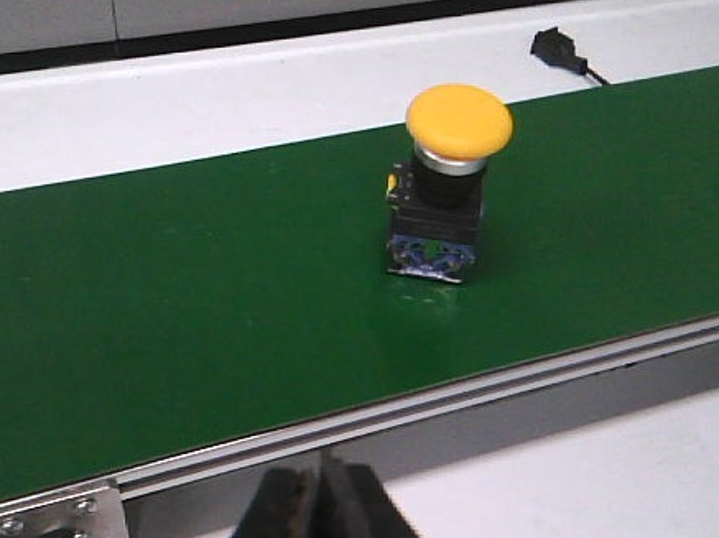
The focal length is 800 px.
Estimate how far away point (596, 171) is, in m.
0.390
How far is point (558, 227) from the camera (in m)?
0.365
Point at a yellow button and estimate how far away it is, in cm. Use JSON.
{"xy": [456, 120], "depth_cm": 28.7}
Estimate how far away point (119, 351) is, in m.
0.311
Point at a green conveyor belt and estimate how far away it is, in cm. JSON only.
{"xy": [0, 346], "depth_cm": 31.0}
